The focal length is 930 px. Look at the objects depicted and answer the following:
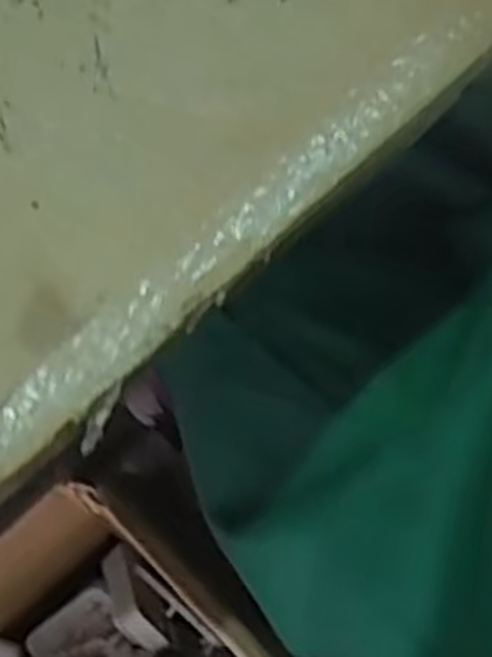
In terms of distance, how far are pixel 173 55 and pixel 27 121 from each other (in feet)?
0.17

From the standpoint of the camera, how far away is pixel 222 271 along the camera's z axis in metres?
0.27

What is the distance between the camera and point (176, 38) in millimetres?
293

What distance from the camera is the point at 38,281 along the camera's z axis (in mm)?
267

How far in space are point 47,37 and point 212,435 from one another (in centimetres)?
21.9

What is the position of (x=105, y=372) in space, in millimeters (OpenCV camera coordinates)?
(-39, 12, 261)

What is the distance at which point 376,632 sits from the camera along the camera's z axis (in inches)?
15.39

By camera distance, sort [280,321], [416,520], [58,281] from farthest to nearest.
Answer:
[280,321], [416,520], [58,281]

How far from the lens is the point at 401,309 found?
1.462 ft

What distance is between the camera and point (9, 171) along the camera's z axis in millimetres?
277

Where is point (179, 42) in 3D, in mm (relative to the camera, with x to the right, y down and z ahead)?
(-21, -92, 293)

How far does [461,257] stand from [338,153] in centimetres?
18.8

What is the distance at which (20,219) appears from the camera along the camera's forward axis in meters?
0.27

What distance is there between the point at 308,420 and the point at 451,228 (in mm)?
117

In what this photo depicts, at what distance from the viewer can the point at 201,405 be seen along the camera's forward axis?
44.8 cm

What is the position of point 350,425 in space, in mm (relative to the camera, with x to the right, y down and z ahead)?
(45, 41, 423)

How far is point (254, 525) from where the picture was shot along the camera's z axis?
442 mm

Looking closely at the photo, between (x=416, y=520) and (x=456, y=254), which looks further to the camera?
(x=456, y=254)

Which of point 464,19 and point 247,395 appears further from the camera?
point 247,395

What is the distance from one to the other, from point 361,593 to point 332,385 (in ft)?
0.29

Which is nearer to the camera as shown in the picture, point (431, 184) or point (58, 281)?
point (58, 281)

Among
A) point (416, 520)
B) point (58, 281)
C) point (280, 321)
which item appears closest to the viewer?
point (58, 281)

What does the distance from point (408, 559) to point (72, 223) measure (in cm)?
20.1
